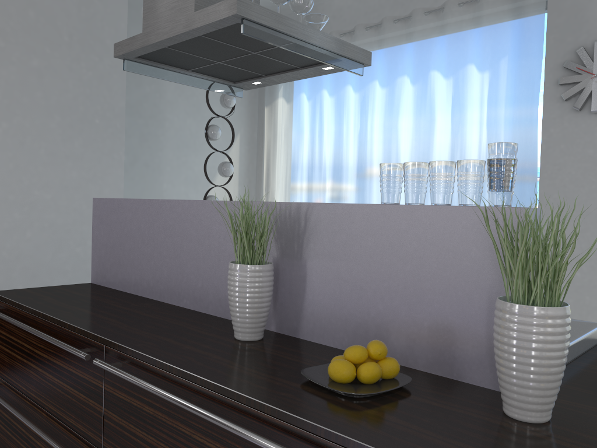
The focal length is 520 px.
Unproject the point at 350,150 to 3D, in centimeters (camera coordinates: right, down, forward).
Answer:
(53, -74, 525)

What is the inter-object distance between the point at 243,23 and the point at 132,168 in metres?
3.37

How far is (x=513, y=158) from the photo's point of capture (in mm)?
1268

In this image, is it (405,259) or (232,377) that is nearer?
(232,377)

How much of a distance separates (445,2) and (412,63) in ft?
1.86

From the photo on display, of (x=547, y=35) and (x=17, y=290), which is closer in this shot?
(x=17, y=290)

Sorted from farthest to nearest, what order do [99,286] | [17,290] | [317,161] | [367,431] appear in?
1. [317,161]
2. [99,286]
3. [17,290]
4. [367,431]

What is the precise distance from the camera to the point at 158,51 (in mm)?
2578

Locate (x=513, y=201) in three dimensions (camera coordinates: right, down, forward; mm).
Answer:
(1708, -178, 4100)

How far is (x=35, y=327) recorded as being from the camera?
2.00 m

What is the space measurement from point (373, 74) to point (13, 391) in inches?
162

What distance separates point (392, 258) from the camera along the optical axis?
1.46 meters

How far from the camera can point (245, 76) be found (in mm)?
3018

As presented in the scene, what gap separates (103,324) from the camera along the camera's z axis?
181 cm

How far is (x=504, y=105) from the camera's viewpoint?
422cm

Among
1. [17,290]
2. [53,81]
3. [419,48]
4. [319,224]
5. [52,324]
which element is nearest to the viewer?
[319,224]

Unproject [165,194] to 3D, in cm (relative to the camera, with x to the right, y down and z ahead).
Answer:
(-138, -31, 539)

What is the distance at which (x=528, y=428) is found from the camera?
1039mm

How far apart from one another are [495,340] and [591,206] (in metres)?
3.08

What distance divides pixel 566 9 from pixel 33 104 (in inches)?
153

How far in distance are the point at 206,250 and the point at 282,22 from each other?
1.02 m

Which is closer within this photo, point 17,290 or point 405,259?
point 405,259

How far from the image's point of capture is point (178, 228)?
2.17 meters
